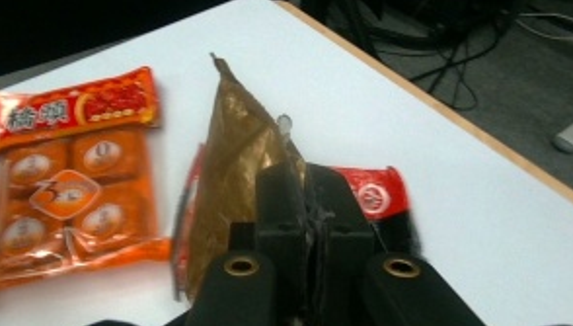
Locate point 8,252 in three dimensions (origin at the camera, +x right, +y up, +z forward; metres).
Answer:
(-0.228, -0.073, 0.327)

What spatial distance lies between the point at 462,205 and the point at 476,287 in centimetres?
8.4

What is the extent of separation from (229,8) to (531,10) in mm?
1742

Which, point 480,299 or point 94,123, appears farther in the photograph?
point 94,123

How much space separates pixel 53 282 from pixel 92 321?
0.169 feet

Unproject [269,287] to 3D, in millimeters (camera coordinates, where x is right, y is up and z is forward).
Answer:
(-3, -20, 66)

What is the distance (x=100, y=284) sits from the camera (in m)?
0.340

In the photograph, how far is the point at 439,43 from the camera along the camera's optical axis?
1702mm

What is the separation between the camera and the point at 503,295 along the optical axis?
1.169ft

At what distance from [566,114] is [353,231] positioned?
1.691 m

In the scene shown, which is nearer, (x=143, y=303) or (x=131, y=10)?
(x=143, y=303)

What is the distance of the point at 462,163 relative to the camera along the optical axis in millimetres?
451

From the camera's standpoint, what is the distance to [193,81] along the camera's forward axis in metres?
0.515

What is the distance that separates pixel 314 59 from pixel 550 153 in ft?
3.708

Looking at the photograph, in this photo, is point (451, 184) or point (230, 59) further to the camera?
point (230, 59)

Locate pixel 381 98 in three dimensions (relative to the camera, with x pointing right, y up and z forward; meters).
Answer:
(0.110, 0.075, 0.511)

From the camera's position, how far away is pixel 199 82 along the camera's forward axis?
512 millimetres

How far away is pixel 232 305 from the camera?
2.42 inches

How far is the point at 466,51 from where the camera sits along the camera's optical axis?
5.570 feet

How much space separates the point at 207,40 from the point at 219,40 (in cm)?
1.6

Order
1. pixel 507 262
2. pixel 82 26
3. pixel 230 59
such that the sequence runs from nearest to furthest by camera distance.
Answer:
pixel 507 262, pixel 230 59, pixel 82 26

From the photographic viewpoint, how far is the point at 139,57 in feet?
1.773

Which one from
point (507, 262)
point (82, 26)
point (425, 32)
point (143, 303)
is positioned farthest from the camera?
point (425, 32)
